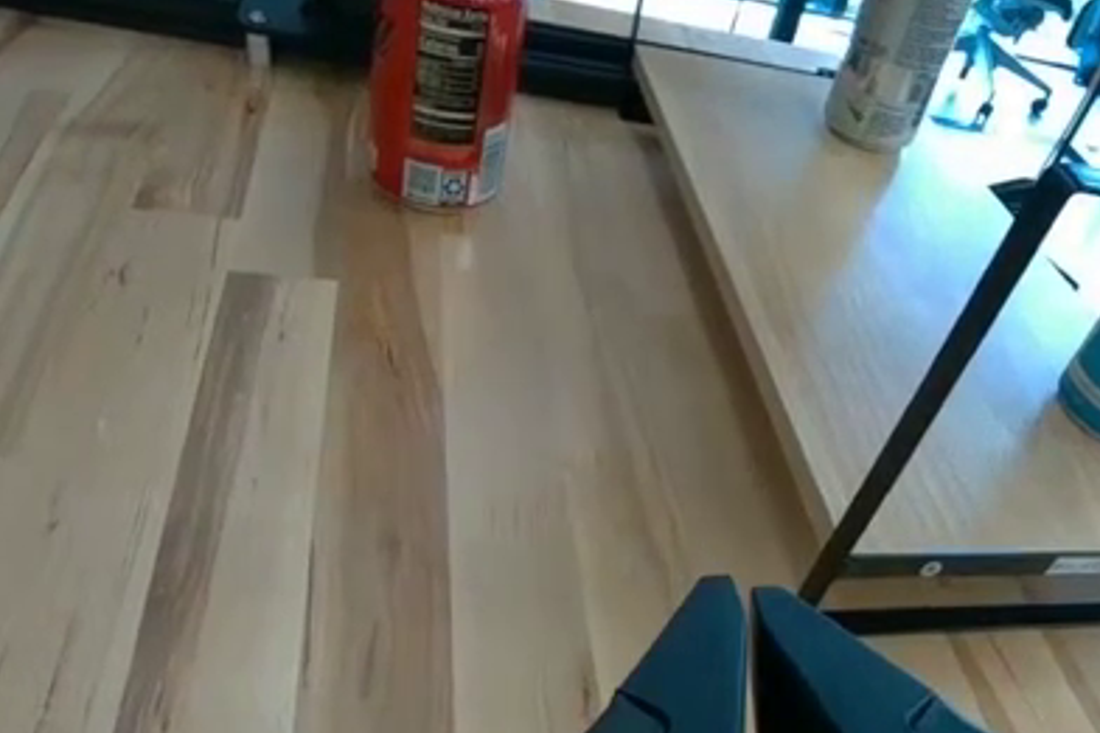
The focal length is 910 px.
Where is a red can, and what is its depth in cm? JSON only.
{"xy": [422, 105], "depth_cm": 40.2}
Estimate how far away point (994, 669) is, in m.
0.33
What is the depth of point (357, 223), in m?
0.43
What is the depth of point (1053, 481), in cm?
34.6
